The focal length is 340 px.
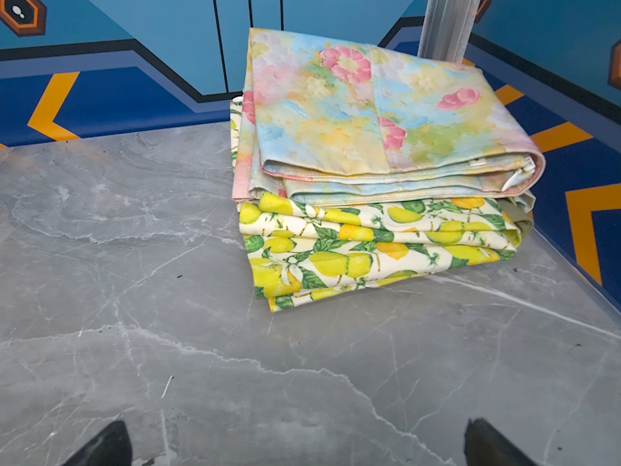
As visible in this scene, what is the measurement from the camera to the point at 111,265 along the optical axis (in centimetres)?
24.4

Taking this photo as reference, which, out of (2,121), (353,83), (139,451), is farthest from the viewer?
(2,121)

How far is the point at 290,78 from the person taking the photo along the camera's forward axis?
0.288 meters

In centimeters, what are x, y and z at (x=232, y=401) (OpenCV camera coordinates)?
(-4.3, 8.5, 17.8)

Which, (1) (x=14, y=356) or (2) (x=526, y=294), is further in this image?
(2) (x=526, y=294)

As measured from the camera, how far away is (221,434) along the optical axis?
0.166 metres

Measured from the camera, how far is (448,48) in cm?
43.0

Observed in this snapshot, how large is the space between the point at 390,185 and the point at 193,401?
0.585 ft

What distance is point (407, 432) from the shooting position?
170 millimetres

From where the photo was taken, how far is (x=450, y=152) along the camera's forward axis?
0.811ft

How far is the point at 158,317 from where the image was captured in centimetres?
21.3

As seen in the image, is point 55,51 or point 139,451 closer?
point 139,451

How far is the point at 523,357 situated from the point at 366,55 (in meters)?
0.262

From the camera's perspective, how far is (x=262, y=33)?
316mm

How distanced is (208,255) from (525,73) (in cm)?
34.5

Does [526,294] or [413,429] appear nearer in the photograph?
[413,429]

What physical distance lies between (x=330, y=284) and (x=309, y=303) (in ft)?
0.093

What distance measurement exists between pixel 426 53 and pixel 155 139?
13.75 inches

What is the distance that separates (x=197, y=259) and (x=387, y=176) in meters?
0.150

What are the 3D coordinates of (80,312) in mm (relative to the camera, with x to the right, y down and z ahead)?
(-153, 49, 214)

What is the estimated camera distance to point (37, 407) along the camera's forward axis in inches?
6.78

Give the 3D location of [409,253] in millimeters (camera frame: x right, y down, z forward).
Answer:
(63, 13, 216)

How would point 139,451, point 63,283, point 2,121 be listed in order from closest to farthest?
1. point 139,451
2. point 63,283
3. point 2,121
